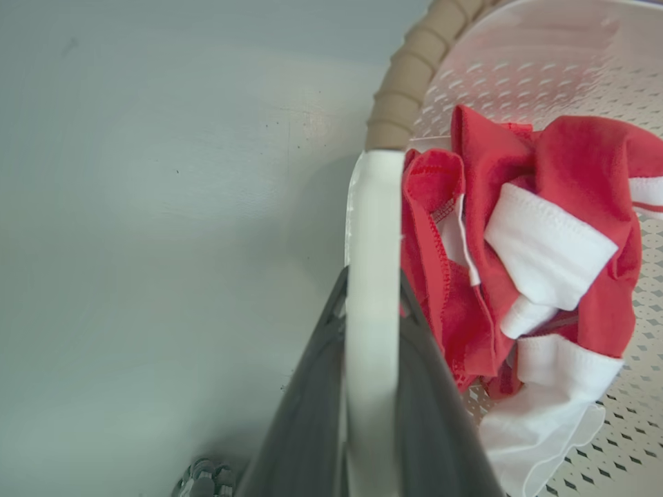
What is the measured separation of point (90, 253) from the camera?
29.4 centimetres

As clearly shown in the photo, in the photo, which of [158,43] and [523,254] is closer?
[523,254]

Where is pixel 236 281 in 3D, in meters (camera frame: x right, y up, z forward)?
(-0.085, -0.029, 0.315)

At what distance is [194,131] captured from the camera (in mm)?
289

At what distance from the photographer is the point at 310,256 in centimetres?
32.4

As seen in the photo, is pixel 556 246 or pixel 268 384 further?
pixel 268 384

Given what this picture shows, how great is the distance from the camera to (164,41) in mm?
273

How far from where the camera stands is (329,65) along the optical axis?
293mm

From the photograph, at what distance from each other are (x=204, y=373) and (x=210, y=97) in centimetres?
24.5

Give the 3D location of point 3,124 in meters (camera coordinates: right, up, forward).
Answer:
(-0.255, 0.097, 0.271)

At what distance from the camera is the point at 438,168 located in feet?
0.468

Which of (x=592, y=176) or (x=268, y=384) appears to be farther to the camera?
(x=268, y=384)

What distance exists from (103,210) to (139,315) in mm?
93

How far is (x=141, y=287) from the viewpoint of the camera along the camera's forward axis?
0.304 m

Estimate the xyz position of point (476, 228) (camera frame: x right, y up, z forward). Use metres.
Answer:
(0.061, 0.009, 0.138)

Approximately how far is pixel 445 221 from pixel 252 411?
291 mm

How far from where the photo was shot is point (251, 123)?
0.963 feet

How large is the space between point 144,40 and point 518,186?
29.9cm

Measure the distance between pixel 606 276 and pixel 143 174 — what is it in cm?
32.5

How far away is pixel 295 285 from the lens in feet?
1.067

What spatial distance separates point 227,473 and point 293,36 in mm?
379
